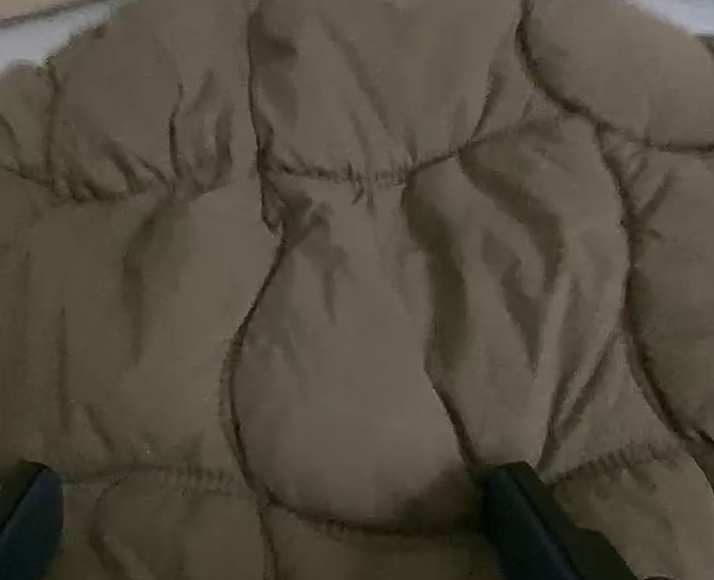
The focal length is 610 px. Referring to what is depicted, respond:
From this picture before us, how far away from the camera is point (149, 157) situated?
0.168 m

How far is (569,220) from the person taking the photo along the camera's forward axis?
0.451 feet

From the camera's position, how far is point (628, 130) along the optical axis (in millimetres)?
157

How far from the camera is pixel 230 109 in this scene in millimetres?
167

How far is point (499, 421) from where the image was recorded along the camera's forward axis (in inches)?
4.43

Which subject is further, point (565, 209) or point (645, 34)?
point (645, 34)

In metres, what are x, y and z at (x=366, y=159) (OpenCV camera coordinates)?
(0.003, -0.035, 0.158)

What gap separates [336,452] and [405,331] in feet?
0.096

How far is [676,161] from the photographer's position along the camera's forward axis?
0.149m

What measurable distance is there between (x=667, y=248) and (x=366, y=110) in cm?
8.7

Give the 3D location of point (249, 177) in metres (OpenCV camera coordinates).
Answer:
(-0.028, -0.030, 0.159)

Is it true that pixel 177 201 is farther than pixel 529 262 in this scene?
Yes

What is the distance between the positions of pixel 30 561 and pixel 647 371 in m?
0.123

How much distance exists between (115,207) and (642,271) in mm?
140

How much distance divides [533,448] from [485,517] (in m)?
0.016

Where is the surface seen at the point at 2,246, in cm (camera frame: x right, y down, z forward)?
(-10.3, -1.3, 15.5)

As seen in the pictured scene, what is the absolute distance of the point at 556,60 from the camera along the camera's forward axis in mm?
169

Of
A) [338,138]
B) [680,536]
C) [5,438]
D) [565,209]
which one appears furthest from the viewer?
[338,138]

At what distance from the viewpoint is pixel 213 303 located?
0.133 meters

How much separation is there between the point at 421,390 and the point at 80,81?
0.152m

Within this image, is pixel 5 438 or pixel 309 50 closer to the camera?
pixel 5 438

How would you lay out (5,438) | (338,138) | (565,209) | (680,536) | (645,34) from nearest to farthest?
(680,536)
(5,438)
(565,209)
(338,138)
(645,34)

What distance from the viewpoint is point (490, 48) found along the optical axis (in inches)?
6.66
